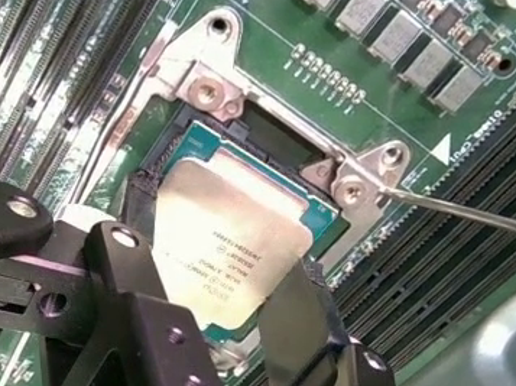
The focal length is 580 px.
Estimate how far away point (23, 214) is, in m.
0.107
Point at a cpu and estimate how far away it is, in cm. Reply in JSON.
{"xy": [227, 234], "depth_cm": 15.1}
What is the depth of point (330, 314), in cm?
13.2
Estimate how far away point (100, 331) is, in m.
0.100
